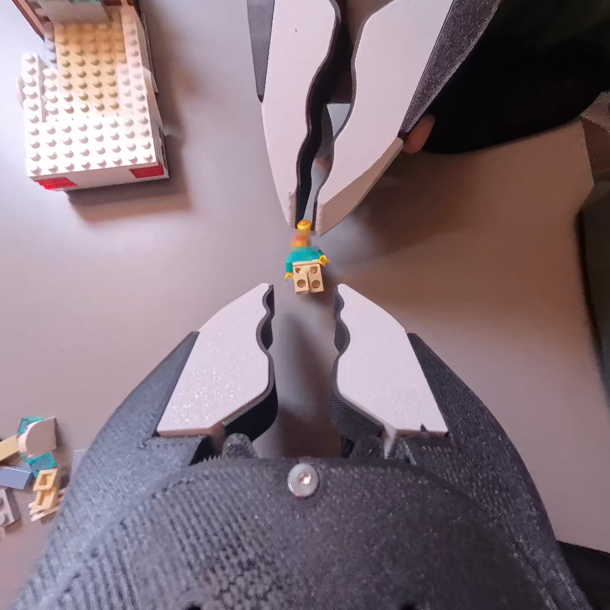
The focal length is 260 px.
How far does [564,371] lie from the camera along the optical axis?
168mm

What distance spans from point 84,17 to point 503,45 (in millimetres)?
287

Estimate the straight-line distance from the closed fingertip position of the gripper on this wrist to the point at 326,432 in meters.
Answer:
0.083

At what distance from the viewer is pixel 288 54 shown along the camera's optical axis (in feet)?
0.340

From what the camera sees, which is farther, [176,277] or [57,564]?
[176,277]

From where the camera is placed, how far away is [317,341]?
0.156 meters

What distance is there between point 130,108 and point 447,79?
16.9 cm

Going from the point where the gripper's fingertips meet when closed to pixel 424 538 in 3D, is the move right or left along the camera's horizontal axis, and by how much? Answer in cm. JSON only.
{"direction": "right", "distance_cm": 2.0}

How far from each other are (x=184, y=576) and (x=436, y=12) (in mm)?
158

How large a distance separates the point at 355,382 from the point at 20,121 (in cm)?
25.7

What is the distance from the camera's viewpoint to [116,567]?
3.9 centimetres

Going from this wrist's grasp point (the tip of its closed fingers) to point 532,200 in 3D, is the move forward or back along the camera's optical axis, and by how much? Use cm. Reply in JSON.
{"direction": "forward", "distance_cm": 4.6}

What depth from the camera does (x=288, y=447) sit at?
0.471ft

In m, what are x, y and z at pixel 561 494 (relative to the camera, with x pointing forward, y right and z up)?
(0.153, 0.154, -0.113)

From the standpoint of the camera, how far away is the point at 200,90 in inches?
7.11

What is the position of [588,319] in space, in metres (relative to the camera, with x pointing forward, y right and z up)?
(0.177, 0.196, -0.010)

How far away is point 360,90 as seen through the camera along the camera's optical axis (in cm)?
10.0

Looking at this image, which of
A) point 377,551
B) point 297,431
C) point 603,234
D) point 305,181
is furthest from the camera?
point 603,234

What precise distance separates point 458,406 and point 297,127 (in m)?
0.122

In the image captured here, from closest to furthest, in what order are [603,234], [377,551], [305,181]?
[377,551] → [305,181] → [603,234]

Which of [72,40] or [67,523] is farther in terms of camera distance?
[72,40]

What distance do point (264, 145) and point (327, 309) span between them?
0.399 feet

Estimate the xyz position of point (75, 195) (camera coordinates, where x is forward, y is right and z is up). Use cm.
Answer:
(15.8, -14.2, 6.7)

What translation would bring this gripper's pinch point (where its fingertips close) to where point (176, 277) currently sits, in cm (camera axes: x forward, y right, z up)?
(1.1, -7.8, 0.8)

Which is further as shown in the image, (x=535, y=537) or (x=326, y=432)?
(x=326, y=432)

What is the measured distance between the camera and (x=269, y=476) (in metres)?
0.050

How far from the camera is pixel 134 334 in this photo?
147 millimetres
